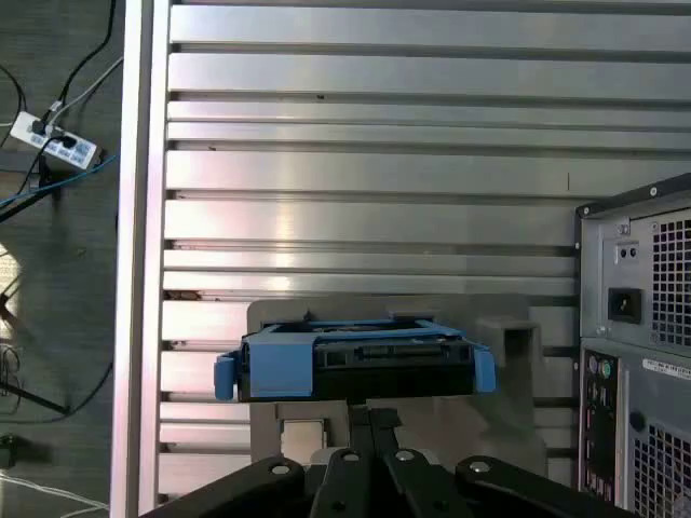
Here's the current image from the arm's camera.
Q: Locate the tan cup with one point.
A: not in frame
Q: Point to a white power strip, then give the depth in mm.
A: (55, 147), 1159 mm
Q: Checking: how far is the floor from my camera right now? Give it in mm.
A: about 1170 mm
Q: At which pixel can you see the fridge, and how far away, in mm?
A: not found
